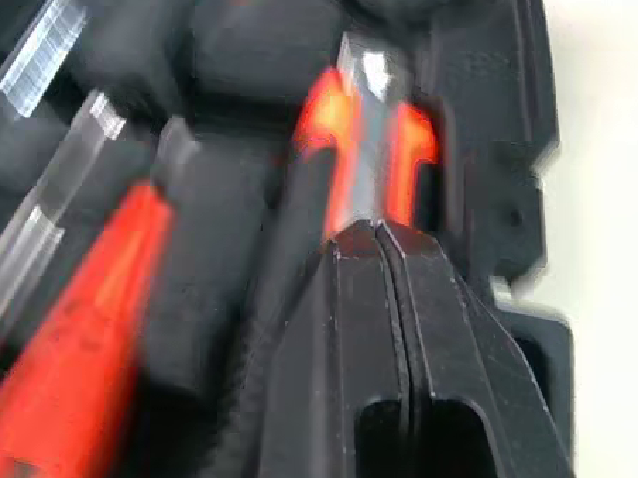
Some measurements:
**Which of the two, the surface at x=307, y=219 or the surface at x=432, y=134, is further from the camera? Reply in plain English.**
It would be the surface at x=432, y=134.

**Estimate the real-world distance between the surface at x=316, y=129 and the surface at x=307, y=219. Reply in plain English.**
It comes to 0.7 inches.

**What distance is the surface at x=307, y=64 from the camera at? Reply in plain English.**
4.9 inches.

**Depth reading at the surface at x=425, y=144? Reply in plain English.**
4.4 inches or so.

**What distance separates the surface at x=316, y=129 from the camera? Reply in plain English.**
4.0 inches from the camera.

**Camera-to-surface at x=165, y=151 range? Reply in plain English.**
Approximately 4.4 inches.

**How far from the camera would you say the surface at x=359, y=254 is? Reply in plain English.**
Somewhere near 2.9 inches.

